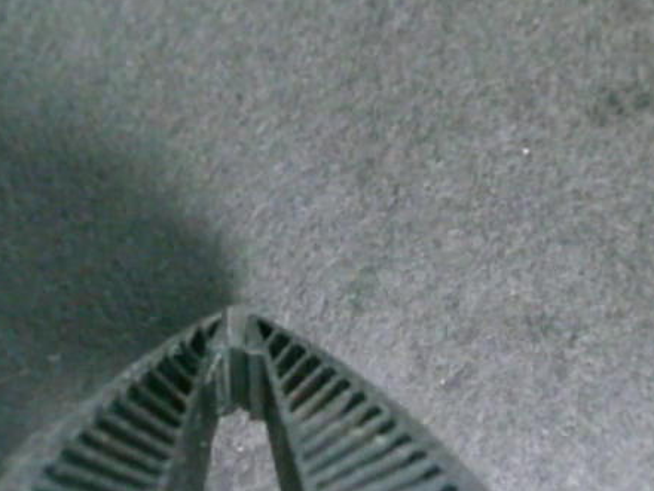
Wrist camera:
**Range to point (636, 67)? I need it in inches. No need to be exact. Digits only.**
6

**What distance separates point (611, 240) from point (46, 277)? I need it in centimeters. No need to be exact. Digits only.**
12

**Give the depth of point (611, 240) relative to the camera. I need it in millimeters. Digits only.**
146

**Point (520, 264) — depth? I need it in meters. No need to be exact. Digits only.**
0.14

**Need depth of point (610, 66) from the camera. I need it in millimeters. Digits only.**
143

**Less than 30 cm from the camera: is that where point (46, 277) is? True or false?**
true

